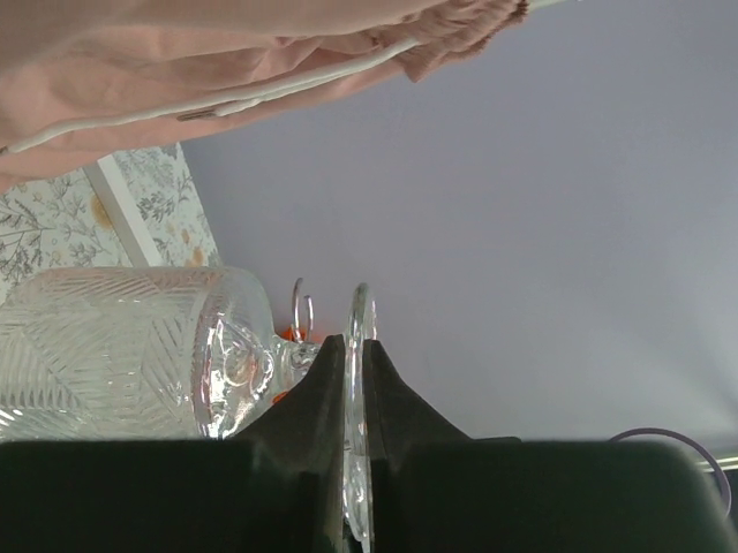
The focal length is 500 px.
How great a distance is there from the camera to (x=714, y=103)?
0.76 meters

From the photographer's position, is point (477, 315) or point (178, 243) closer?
point (178, 243)

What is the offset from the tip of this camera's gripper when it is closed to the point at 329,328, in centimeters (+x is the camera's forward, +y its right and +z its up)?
(78.6, -7.2, -7.9)

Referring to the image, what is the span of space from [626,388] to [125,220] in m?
0.92

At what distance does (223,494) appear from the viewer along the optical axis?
0.103 feet

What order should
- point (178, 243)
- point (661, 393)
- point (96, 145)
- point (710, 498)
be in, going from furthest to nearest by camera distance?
point (661, 393), point (178, 243), point (96, 145), point (710, 498)

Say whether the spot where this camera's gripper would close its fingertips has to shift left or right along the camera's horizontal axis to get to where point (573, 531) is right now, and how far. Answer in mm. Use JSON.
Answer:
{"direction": "right", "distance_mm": 16}

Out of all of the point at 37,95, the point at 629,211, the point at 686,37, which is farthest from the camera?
the point at 629,211

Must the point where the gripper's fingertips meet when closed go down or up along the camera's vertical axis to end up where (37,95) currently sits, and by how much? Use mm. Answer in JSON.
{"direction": "up", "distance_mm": 120}

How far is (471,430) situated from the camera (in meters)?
1.01

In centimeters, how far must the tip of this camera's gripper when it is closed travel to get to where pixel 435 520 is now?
11.8

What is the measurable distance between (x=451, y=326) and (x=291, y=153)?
1.384 ft

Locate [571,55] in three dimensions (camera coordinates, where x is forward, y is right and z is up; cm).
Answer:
(74.7, 30.5, 33.3)

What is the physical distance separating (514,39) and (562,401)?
0.66m

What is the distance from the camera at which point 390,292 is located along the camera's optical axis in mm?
902

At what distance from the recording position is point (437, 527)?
0.102ft

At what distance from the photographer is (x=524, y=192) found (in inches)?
32.49

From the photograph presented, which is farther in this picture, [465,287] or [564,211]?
[465,287]

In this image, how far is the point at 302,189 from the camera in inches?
33.03

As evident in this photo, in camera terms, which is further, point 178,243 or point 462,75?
point 462,75

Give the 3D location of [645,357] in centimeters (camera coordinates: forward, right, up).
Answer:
(92.9, 52.0, -15.3)

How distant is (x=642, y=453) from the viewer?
0.110ft

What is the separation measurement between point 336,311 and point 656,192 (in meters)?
0.58

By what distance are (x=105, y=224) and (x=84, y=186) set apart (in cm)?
4.4

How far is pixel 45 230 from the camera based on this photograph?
439 millimetres

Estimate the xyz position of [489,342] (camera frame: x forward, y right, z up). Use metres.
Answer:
(0.932, 0.226, -0.124)

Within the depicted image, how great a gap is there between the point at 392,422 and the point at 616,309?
0.93 meters
